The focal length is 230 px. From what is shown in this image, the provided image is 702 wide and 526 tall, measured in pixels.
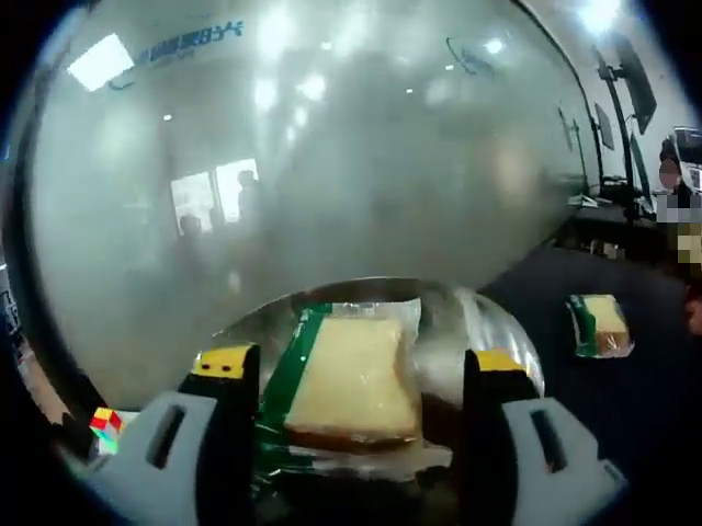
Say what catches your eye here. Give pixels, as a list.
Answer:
- small coloured cube [106, 423]
- dark table [636, 384]
- frosted glass wall [329, 164]
- metal bowl [496, 330]

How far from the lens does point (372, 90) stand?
277 millimetres

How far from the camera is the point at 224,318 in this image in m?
0.255

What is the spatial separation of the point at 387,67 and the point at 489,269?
0.455m

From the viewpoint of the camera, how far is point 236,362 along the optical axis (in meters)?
0.081

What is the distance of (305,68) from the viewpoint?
23.2cm

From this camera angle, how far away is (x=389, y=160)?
0.310m

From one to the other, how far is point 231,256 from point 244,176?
9.5 cm

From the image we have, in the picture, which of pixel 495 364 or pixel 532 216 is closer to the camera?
pixel 495 364

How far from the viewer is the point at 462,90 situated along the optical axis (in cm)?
34.8

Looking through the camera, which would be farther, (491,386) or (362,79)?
(362,79)

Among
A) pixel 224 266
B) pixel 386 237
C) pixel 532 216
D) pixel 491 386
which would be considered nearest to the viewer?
pixel 491 386

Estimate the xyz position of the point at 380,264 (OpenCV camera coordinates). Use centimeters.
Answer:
(3.3, 1.5, 33.5)

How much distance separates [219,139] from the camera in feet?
0.695

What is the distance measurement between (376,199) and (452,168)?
16.7cm

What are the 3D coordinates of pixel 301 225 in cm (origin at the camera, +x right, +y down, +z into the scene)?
(-6.8, -3.5, 27.6)

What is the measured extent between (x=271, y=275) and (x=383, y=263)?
0.158 metres

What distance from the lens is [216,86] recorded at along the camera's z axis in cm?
19.0
